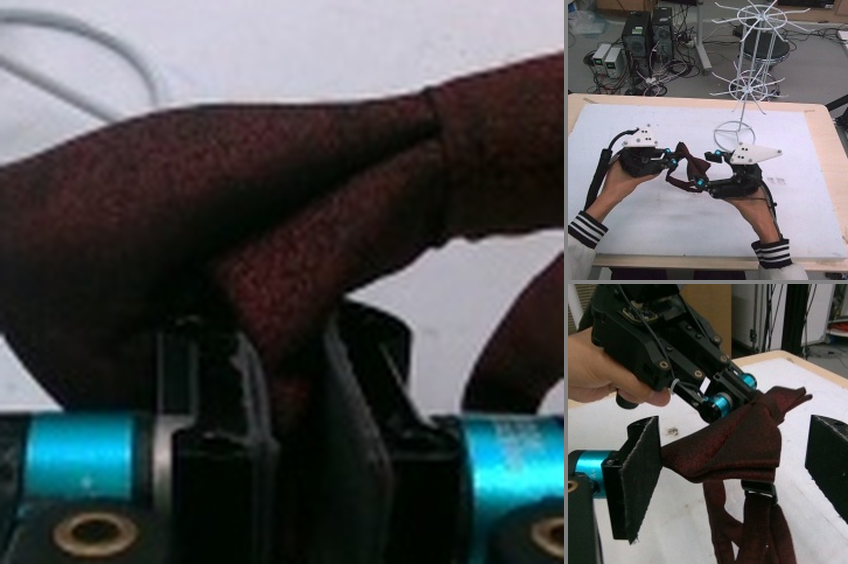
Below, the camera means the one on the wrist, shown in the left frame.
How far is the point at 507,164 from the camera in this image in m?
0.09

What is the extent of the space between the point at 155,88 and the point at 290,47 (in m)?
0.06

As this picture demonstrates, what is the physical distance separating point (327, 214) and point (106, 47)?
330 mm

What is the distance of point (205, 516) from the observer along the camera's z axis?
7.6 cm

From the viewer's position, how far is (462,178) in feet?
0.29

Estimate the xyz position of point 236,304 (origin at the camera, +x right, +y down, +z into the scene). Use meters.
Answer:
(-0.004, 0.002, 0.090)

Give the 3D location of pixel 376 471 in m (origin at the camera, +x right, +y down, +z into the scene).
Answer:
(0.007, 0.015, 0.079)

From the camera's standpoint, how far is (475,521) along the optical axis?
0.08 metres

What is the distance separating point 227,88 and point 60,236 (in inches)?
11.81

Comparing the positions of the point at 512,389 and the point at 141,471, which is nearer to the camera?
the point at 141,471

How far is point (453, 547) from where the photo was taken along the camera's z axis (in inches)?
3.16

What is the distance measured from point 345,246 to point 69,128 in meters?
0.29

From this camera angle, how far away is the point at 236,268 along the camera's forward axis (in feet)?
0.29

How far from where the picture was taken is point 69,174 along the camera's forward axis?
3.57 inches

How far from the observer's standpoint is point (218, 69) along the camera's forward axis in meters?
0.39

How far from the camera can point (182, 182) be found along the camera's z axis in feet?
0.29

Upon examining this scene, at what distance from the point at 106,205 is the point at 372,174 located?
0.079ft

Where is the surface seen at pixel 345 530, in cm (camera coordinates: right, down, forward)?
(0.5, 2.2, 8.5)

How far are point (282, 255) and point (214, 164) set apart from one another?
10 mm
